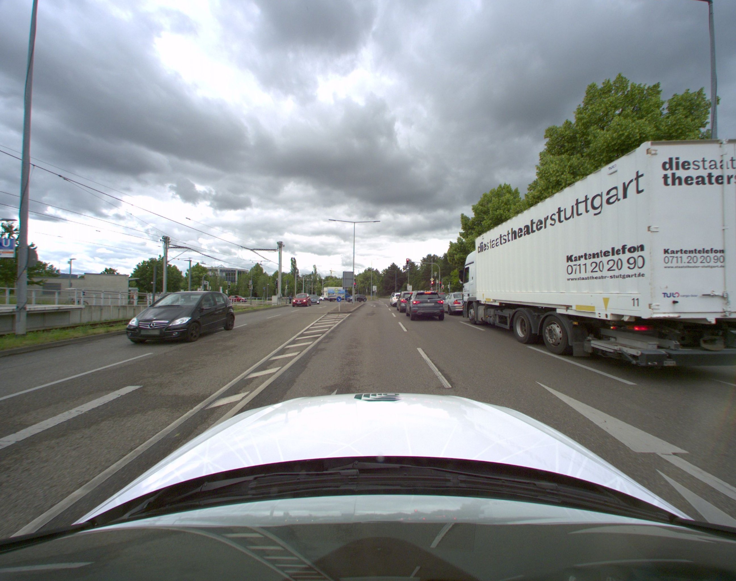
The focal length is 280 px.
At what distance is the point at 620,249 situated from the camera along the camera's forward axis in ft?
14.9

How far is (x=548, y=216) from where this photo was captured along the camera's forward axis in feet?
21.1

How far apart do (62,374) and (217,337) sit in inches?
162

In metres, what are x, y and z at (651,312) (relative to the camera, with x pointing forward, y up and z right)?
(4.14, -0.35, 4.18)

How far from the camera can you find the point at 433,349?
7081mm

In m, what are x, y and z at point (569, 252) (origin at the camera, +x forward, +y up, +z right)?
(5.78, 0.74, 4.12)

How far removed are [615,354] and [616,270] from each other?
1619 mm

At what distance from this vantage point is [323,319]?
50.0ft

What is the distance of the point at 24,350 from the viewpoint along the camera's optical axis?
7.19 metres

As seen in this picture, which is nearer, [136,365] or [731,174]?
[731,174]

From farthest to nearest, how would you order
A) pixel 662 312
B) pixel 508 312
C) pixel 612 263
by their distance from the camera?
pixel 508 312 > pixel 612 263 > pixel 662 312

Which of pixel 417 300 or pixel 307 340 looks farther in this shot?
pixel 417 300

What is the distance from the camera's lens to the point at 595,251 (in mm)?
5114

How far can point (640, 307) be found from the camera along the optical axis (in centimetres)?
421

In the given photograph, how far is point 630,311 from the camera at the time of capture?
4392mm

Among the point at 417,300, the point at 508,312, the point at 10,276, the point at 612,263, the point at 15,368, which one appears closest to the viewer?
the point at 612,263

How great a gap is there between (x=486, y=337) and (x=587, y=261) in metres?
4.01

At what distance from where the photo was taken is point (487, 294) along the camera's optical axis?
1023 cm

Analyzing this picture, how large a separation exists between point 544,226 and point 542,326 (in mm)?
2480

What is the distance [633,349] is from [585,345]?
1316 mm

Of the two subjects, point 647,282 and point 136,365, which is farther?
point 136,365

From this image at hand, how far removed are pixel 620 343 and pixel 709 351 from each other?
3.37ft

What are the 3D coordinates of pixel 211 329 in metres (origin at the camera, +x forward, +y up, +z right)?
(9.87, -1.44, -5.79)
